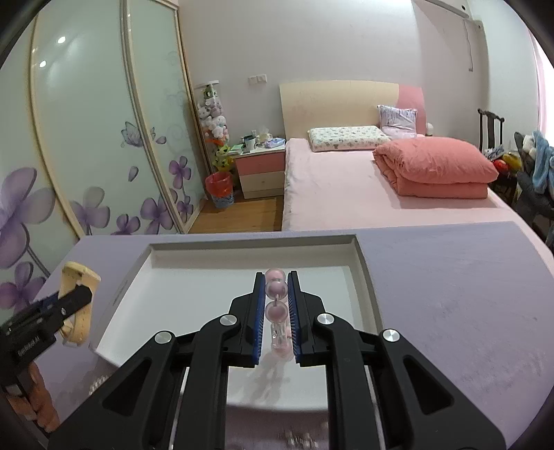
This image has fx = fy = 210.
More than 3 feet between the camera and the surface at (234, 134)? True or false?
True.

The surface at (97, 239) is how far from the camera (feet)?
The camera is 1.4 feet from the surface at (97, 239).

Could you estimate how far the surface at (313, 142) is from the camera (feet)?
Its depth is about 5.3 feet.

How big is the depth gap between the surface at (279, 144) and the surface at (163, 162) (feet)?
The surface at (279, 144) is 1.3 feet farther back.

Along the viewing direction, how far away is the surface at (455, 209) (feet)?
It's 2.6 feet away.

How far is the surface at (163, 162) to the surface at (234, 134) (feet)?
Roughly 2.8 feet in a straight line.

How distant is the surface at (455, 209) from the surface at (329, 173) (feet)?
Close to 2.6 feet.

